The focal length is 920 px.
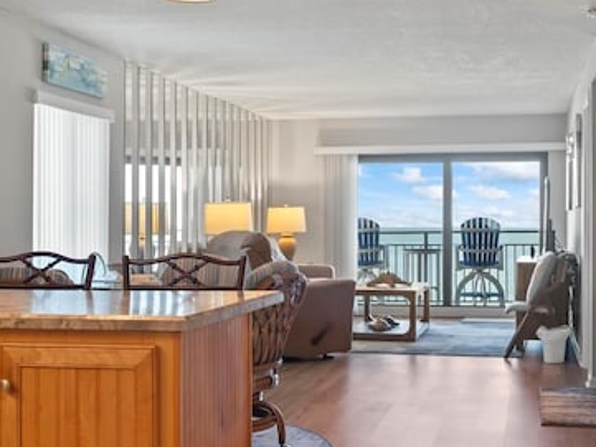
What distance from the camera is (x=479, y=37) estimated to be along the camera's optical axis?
21.5 feet

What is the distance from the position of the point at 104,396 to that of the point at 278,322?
2.00m

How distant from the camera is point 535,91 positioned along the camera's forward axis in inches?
364

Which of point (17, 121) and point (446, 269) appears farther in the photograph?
point (446, 269)

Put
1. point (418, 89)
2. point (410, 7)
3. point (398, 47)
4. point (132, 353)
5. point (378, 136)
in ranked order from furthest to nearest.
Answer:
point (378, 136)
point (418, 89)
point (398, 47)
point (410, 7)
point (132, 353)

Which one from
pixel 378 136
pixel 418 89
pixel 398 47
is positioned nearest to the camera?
pixel 398 47

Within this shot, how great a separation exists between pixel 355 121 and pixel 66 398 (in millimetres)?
9715

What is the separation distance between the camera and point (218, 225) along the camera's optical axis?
8.89m

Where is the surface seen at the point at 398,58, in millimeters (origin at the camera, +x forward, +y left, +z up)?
(7462, -816, 1334)

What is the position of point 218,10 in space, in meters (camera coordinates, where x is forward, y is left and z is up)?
(5.83, 0.49, 1.33)

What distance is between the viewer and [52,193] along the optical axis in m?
6.42

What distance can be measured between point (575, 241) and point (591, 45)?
6.99 feet

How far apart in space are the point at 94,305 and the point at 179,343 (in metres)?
0.46

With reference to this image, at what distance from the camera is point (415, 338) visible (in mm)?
8902

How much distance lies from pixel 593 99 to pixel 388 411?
9.24 feet

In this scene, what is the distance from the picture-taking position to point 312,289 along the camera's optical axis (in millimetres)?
7400

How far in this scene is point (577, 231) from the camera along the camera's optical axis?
7.99 meters

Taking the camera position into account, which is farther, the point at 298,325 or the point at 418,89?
the point at 418,89

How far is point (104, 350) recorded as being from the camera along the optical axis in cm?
221

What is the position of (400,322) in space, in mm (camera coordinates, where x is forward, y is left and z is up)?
(10714, -1199, -1160)

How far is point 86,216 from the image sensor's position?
689cm

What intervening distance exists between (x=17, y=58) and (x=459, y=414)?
11.6ft

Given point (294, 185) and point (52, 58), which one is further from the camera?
point (294, 185)
